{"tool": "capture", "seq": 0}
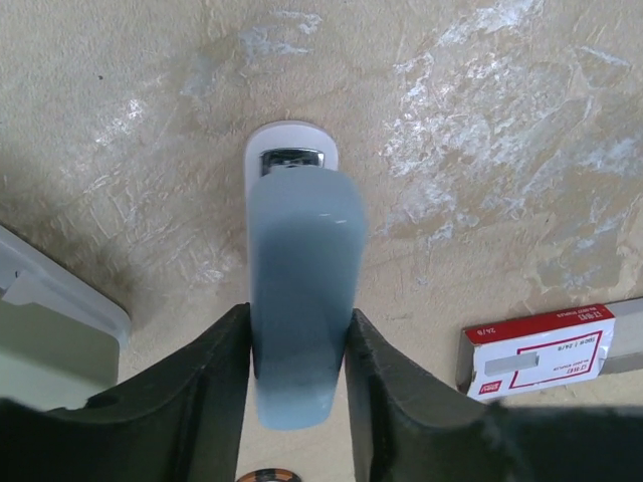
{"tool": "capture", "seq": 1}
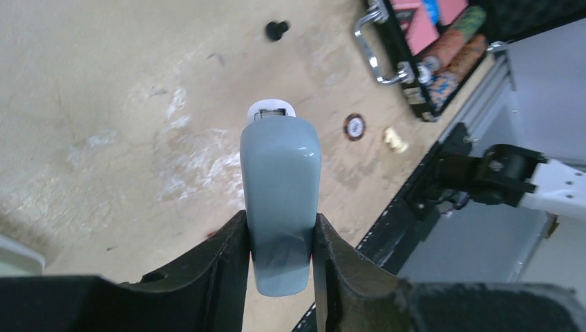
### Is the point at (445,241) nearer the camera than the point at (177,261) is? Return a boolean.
False

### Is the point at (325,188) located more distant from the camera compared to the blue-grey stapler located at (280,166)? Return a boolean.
True

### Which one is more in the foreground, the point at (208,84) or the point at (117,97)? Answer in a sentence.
It looks like the point at (117,97) is nearer.

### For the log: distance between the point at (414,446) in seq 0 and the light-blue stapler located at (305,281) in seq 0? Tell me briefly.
Best guess: 6.2 centimetres.

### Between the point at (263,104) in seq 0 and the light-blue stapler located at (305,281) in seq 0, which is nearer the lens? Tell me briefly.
The light-blue stapler located at (305,281) in seq 0.

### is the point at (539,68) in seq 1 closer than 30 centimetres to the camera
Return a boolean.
False

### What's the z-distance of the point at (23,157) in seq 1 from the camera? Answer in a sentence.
I'd say 24.1 centimetres.

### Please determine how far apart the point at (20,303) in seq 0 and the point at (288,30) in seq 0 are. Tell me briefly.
11.6 centimetres or so.

